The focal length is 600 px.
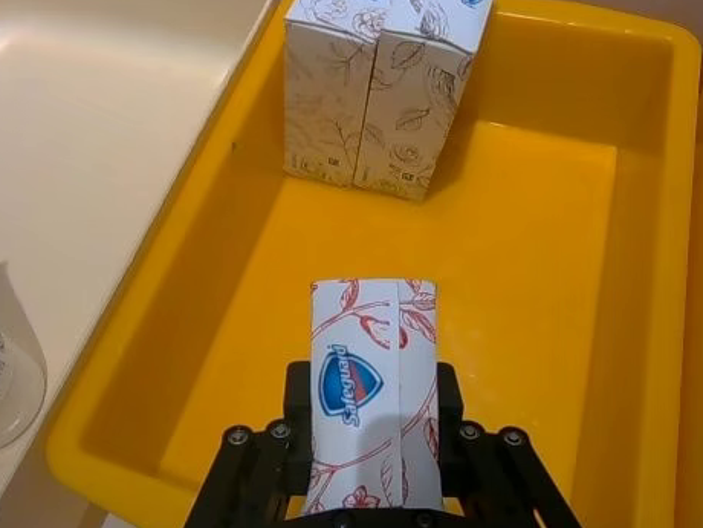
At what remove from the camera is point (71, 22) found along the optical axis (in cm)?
36.5

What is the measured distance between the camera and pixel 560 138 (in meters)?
0.313

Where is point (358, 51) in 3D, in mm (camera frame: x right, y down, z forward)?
(2, -78, 221)

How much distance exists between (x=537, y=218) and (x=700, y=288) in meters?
0.110

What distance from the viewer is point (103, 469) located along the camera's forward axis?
175 mm

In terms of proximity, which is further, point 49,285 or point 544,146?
point 544,146

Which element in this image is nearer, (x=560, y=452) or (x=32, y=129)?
(x=560, y=452)

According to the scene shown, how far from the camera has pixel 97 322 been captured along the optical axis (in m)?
0.190

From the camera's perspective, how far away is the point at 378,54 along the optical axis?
0.725 feet

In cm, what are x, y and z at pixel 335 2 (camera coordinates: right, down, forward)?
(-0.6, -9.7, 22.1)

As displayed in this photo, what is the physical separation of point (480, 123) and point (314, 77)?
0.116 metres

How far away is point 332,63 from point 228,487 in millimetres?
159

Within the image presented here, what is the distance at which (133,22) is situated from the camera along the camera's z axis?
354mm

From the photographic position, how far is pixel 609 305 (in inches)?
9.92

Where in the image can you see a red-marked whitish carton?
[370,372]

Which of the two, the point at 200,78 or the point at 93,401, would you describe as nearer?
the point at 93,401

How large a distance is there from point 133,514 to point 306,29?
0.171m

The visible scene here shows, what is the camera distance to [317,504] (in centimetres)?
14.6

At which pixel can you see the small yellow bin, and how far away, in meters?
(561,250), 0.283 meters
